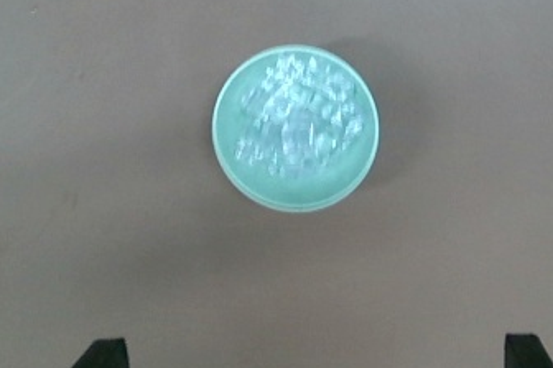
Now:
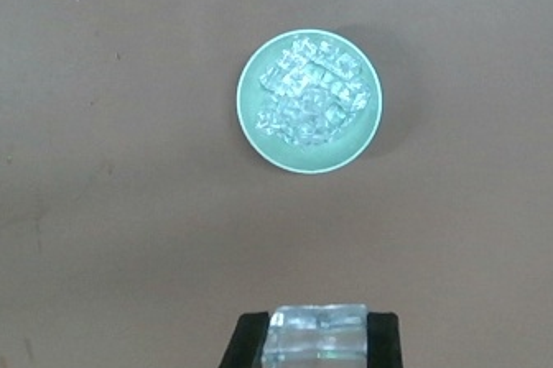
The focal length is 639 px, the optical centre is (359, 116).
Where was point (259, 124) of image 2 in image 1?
[239, 154]
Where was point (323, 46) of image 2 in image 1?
[311, 65]
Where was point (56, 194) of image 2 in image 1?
[15, 230]
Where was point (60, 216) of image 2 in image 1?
[19, 254]
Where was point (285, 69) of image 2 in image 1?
[268, 92]
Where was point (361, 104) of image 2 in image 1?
[355, 130]
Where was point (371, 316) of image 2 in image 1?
on the gripper
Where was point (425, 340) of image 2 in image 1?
out of view
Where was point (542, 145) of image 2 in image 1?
out of view
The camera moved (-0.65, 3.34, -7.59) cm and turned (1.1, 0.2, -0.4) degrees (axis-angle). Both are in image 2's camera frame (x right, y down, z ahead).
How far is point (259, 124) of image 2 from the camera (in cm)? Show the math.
In image 1: (239, 154)
Lens distortion: small
Corrected for the turn = (239, 154) rotated by (-1.1, -0.2, 0.4) degrees = (236, 166)
Disparity in y = 166 - 124 = 42 px
Pixels from centre = 166 - 116 = 50 px
Depth = (focal length × move down - pixels from centre × move ahead) / disparity = (639 × 3.34 - 50 × (-7.59)) / 42 = (2134.26 - (-379.5)) / 42 = 2513.76 / 42 = 59.9 cm
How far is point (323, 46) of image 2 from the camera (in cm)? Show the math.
In image 1: (311, 65)
Lens distortion: small
Corrected for the turn = (311, 65) rotated by (-1.1, -0.2, 0.4) degrees = (309, 77)
Disparity in y = 77 - 46 = 31 px
Pixels from centre = 77 - 116 = -39 px
Depth = (focal length × move down - pixels from centre × move ahead) / disparity = (639 × 3.34 - (-39) × (-7.59)) / 31 = (2134.26 - 296.01) / 31 = 1838.25 / 31 = 59.3 cm
